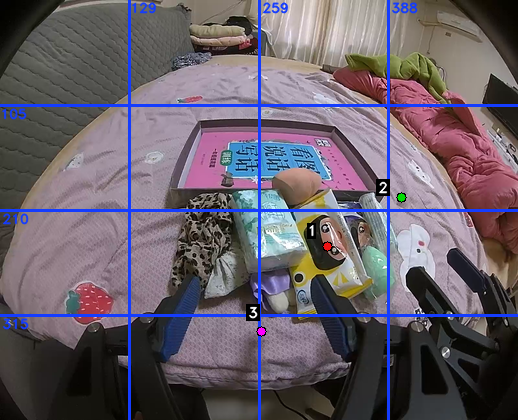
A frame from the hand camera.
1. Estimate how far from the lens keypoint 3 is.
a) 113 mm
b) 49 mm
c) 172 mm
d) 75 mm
c)
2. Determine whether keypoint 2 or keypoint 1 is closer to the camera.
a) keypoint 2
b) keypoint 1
b)
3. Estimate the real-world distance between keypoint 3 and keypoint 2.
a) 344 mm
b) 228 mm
a)
